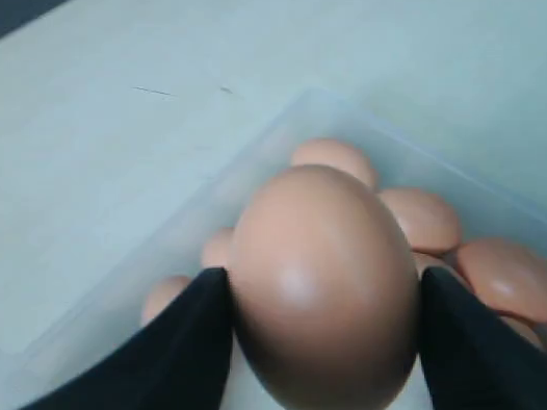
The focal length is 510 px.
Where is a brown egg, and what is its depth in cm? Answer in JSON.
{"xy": [323, 279], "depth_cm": 10.0}
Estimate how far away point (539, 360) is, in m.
0.08
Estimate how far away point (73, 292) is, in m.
0.31
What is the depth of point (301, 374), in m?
0.10
